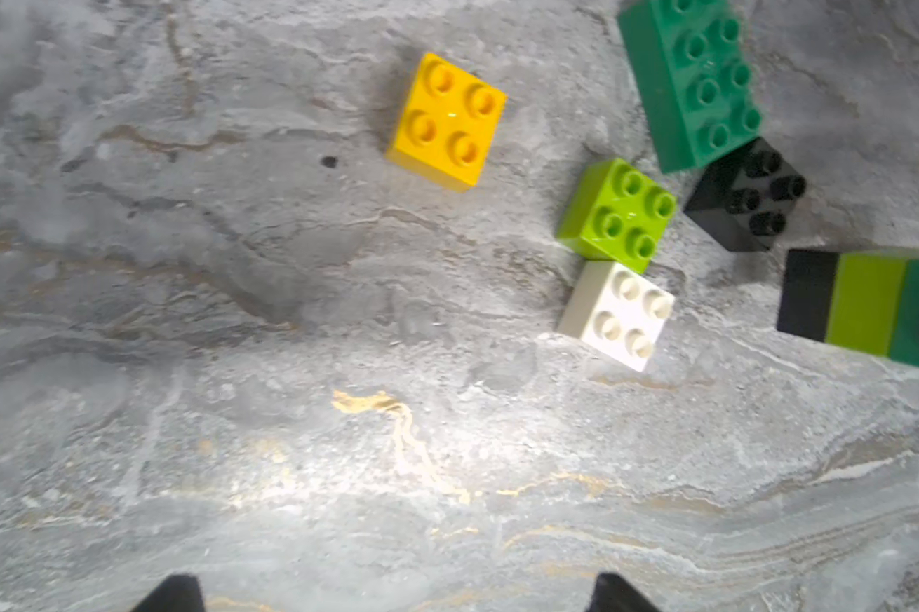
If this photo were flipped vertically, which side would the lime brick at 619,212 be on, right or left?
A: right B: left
A: right
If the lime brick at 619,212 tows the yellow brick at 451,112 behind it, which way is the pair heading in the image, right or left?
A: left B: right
B: right
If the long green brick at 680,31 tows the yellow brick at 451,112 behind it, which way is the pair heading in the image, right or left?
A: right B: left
A: right
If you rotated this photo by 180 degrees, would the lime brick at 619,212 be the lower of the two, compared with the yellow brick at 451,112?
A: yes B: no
B: no
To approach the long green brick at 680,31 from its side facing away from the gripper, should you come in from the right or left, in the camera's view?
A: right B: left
A: right
